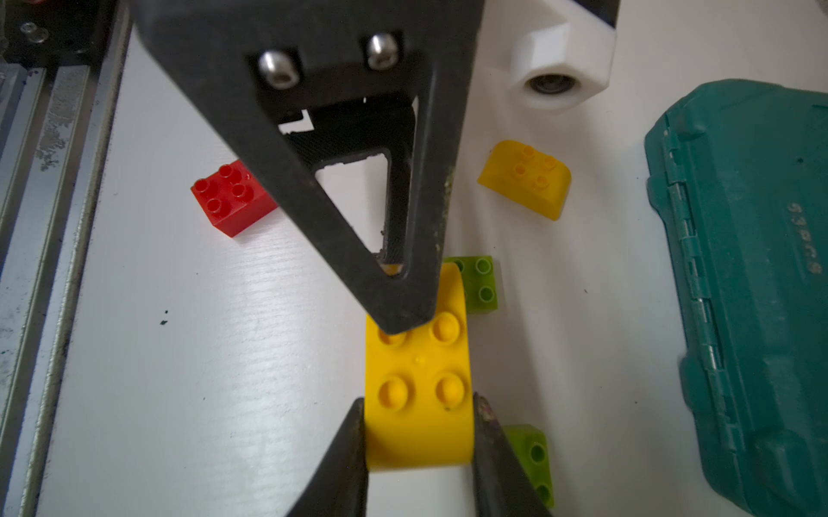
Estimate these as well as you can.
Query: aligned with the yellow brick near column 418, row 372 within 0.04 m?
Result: Yes.
